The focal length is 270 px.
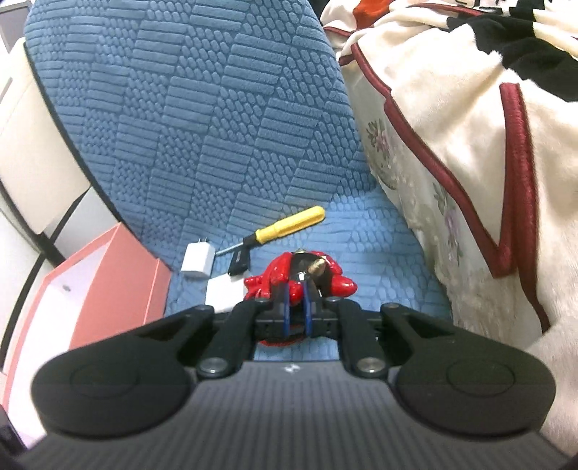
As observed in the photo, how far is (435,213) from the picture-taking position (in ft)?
0.73

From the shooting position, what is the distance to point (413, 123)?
6.45 inches

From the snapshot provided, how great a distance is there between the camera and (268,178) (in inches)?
13.25

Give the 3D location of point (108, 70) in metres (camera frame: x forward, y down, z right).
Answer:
(0.230, -0.186, -0.228)

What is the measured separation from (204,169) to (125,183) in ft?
0.40

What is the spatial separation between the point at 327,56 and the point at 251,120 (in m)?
0.11

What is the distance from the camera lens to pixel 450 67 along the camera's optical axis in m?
0.14

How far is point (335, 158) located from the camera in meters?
0.33

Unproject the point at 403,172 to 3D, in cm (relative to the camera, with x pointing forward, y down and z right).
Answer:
(26.4, -5.3, 11.5)

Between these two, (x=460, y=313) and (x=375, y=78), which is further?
(x=375, y=78)

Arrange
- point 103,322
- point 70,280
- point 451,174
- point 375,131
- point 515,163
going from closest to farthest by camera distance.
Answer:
point 515,163
point 451,174
point 103,322
point 375,131
point 70,280

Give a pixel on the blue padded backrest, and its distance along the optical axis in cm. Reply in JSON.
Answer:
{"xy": [187, 108], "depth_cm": 27.9}

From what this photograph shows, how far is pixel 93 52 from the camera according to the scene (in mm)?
211

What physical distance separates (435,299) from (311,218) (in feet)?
0.61

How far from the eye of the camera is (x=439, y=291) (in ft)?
0.72

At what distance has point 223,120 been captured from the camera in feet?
0.96

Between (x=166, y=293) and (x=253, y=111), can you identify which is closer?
(x=253, y=111)

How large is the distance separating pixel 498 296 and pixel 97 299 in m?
0.36
